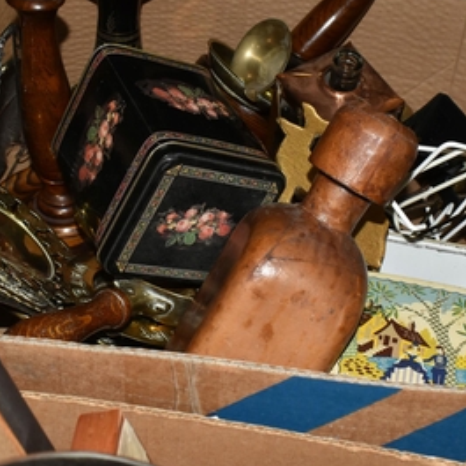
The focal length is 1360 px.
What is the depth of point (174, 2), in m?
1.277
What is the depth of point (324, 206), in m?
0.905
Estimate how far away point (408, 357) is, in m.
0.977
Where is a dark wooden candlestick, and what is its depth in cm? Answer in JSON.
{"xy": [39, 50], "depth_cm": 111.4}
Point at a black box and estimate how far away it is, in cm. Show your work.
Position in the image: (159, 164)
Opposite edges: (101, 48), (208, 269)
Apparent size = √((208 − 101)² + (269 − 48)²) = 246 px
Physical size ≈ 18.3 cm
Depth = focal length × physical size / apparent size = 1360 × 18.3 / 246 = 101.2 cm
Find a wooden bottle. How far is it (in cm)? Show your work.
Position in the image: (303, 255)
Opposite edges: (233, 357), (394, 122)
Apparent size = √((394 − 233)² + (357 − 122)²) = 285 px
Physical size ≈ 18.8 cm
Depth = focal length × physical size / apparent size = 1360 × 18.8 / 285 = 89.7 cm
